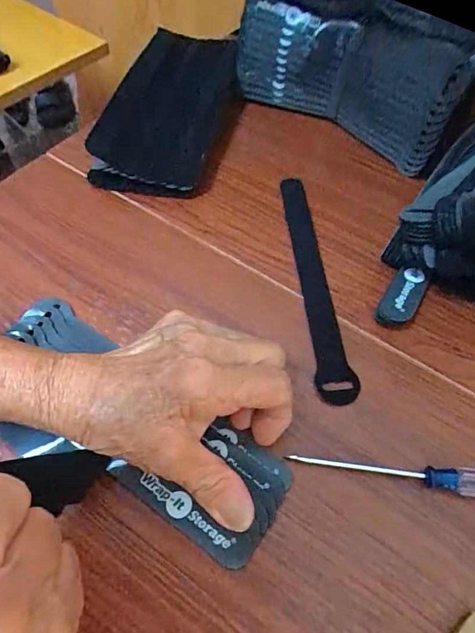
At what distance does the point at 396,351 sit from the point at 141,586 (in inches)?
7.74

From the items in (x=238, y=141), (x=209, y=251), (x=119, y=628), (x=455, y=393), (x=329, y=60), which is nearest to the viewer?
(x=119, y=628)

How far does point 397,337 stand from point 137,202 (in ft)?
0.742

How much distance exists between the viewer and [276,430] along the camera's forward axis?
0.218 m

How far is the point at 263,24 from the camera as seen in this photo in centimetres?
35.0

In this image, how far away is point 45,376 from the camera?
0.646 ft

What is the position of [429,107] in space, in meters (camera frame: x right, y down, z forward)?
(0.146, -0.159, 0.313)

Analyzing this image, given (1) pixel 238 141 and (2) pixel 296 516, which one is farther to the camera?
(1) pixel 238 141

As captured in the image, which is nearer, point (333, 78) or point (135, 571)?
point (135, 571)

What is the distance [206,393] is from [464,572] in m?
0.156

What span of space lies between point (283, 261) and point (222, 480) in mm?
166

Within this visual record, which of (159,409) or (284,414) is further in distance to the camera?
(284,414)

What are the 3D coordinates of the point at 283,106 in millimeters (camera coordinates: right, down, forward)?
(44, -200, 398)

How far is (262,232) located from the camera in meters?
0.313

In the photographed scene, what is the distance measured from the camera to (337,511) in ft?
0.685

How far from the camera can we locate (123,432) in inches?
7.34

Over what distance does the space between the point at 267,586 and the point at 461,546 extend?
3.94 inches

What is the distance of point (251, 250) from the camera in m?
0.306

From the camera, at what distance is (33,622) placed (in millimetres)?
113

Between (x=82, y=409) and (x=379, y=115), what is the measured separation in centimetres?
32.5

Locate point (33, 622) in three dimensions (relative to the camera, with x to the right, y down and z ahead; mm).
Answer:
(-58, 86, 113)

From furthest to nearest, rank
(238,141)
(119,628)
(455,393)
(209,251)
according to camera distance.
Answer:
(238,141)
(209,251)
(455,393)
(119,628)

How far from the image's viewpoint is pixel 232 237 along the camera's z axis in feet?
1.019
